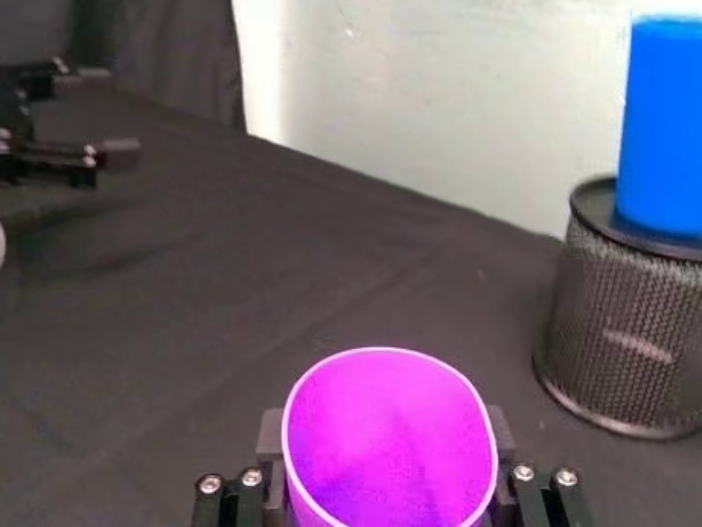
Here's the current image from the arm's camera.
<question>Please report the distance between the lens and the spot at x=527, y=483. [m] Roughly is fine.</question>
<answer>0.14 metres</answer>
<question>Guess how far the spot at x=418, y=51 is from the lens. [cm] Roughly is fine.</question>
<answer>81 centimetres</answer>
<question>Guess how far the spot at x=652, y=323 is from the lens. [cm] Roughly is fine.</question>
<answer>26 centimetres</answer>
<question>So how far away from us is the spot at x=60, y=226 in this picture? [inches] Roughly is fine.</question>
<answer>18 inches</answer>
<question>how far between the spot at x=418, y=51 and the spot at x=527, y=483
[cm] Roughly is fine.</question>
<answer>76 centimetres</answer>
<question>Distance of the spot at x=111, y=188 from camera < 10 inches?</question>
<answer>no</answer>
